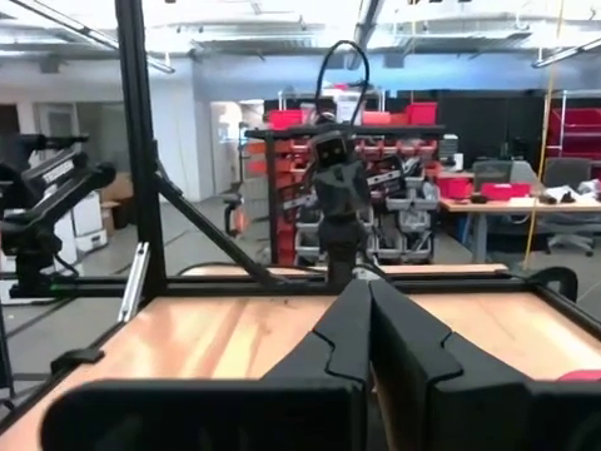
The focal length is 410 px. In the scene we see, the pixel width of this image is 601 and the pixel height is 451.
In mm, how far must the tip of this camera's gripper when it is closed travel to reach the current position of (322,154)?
495

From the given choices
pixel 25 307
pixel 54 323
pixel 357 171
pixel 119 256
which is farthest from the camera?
pixel 119 256

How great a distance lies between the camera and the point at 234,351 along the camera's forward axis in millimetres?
567

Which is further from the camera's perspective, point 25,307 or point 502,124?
point 502,124

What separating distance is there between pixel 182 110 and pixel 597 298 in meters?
4.61

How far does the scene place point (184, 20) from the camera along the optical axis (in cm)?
451.2

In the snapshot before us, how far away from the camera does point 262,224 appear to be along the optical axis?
2849 mm

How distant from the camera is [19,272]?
77.6 cm

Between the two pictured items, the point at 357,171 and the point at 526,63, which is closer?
the point at 357,171

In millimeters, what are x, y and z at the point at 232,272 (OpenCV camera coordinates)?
(-145, 101, 875)

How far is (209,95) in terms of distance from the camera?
499.8 cm

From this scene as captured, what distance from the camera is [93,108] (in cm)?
485.6

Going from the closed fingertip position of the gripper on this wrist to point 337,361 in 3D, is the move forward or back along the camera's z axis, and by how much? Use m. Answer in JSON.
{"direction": "back", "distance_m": 0.046}

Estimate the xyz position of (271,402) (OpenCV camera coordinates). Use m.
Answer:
(-0.002, 0.015, 0.034)

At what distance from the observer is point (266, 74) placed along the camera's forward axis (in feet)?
16.28

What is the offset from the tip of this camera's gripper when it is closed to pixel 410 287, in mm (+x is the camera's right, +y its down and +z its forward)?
(190, 98, 643)

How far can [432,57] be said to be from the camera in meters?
4.64

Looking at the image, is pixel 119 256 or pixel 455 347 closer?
pixel 455 347

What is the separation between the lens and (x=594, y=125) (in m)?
3.79

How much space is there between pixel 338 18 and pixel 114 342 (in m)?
4.71

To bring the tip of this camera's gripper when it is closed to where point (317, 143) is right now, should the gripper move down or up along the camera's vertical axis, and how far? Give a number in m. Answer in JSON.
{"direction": "up", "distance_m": 0.138}

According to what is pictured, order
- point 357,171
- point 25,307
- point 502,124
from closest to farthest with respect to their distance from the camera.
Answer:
point 357,171 < point 25,307 < point 502,124

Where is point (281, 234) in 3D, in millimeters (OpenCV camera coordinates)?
(-121, 61, 2609)

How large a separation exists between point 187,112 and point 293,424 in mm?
5339

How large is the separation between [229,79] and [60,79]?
1904 millimetres

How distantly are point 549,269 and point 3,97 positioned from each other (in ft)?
19.05

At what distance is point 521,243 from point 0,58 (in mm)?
5708
